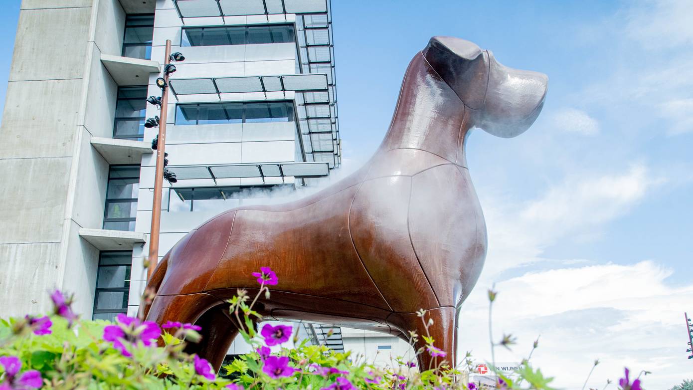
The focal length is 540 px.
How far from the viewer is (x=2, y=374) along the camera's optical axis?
133 cm

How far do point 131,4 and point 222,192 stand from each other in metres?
9.31

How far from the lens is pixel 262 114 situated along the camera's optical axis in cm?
1934

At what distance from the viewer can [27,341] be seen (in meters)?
1.46

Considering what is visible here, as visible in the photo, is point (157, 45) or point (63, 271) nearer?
point (63, 271)

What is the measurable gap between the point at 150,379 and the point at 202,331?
2.15 metres

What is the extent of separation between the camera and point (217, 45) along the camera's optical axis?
19.9 metres

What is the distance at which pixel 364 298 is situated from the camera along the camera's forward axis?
308cm

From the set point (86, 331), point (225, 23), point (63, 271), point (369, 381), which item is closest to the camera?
point (86, 331)

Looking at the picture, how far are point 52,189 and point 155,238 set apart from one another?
9584mm

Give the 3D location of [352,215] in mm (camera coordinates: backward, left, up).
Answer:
(-3094, -33, -120)

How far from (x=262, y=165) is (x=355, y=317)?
1434cm

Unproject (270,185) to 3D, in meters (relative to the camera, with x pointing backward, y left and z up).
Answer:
(-18.05, 2.55, 0.31)

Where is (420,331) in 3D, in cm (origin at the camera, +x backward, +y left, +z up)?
(-288, -40, -73)

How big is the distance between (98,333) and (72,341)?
148 millimetres

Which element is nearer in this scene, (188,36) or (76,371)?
(76,371)

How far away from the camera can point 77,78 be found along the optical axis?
59.2ft

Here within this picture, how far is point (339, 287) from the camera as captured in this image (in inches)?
122

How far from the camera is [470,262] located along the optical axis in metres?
3.12

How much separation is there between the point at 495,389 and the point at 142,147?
1887cm

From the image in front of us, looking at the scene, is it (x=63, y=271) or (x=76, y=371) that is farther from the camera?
(x=63, y=271)

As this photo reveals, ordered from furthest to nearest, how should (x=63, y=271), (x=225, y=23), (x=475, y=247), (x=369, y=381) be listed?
(x=225, y=23), (x=63, y=271), (x=475, y=247), (x=369, y=381)

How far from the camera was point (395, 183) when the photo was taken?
3107 mm
